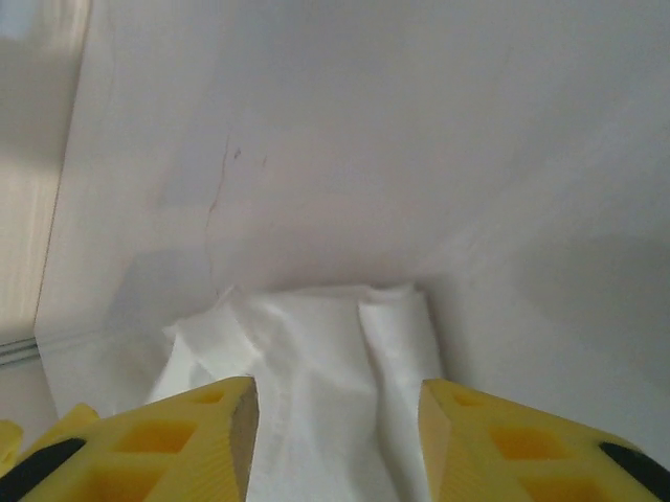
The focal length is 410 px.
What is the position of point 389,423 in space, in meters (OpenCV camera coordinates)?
(0.022, 0.066, 0.156)

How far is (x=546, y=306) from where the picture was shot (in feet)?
0.395

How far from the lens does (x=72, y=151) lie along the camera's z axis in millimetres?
416

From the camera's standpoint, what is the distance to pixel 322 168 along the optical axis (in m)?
0.176

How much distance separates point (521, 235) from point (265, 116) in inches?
5.16

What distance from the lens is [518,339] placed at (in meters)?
0.128

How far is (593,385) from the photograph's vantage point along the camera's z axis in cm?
11.4

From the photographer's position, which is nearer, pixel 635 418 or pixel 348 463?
pixel 635 418

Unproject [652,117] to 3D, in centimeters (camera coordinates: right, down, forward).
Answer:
(7.7, -3.2, 9.7)

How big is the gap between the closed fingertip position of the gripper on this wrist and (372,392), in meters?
0.065

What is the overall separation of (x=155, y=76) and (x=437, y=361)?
25.1cm

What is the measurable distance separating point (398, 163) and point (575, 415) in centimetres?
9.8

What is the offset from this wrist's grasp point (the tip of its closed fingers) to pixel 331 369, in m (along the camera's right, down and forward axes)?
(-0.002, 0.012, 0.065)

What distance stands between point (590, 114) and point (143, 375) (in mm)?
380

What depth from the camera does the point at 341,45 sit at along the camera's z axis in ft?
0.523

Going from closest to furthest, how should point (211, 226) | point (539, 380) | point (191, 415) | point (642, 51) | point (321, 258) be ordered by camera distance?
point (191, 415) → point (642, 51) → point (539, 380) → point (321, 258) → point (211, 226)

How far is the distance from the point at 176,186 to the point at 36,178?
0.291 meters

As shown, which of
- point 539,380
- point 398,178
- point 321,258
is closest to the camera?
point 539,380

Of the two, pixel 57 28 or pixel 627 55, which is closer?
pixel 627 55

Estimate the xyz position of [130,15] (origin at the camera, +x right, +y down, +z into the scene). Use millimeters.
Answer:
(-140, -164, 282)

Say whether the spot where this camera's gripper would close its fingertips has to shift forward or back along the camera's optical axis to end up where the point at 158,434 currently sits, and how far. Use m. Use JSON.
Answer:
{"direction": "back", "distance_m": 0.021}

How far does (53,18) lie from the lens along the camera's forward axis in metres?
0.327

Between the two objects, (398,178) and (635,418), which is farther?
(398,178)

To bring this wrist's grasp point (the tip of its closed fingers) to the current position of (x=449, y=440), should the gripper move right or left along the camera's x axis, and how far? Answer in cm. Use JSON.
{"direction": "right", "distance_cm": 1.9}

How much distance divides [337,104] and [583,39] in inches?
3.44

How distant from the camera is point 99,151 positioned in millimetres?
362

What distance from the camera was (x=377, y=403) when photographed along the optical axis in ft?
0.510
